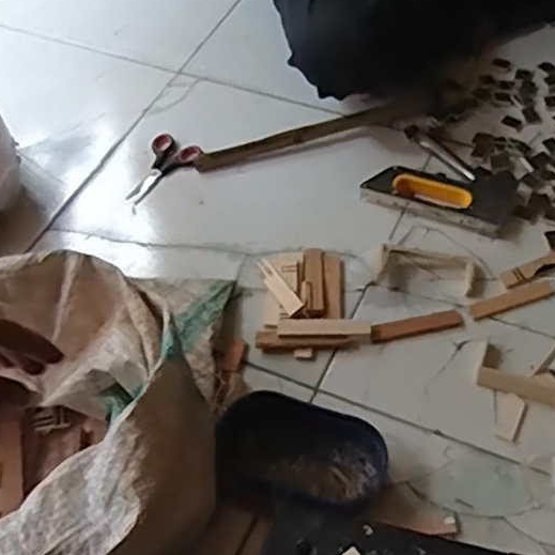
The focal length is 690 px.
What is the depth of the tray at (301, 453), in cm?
64.6
